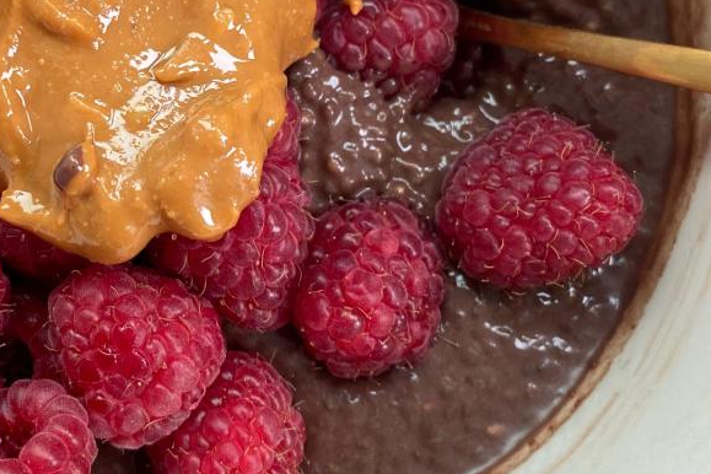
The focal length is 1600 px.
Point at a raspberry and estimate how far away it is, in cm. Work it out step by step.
Location: (252, 243)
Edges: (220, 312), (299, 113)
Size in pixels = √((299 - 220)² + (312 - 113)²) = 214 px
Physical size ≈ 2.5 cm
Distance from the camera = focal length × physical size / size in pixels = 1600 × 2.5 / 214 = 18.7 cm
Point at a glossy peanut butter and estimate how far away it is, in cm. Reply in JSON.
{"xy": [120, 66], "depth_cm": 18.2}
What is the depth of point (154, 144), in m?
0.18
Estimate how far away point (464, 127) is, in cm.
21.0
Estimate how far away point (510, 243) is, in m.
0.19
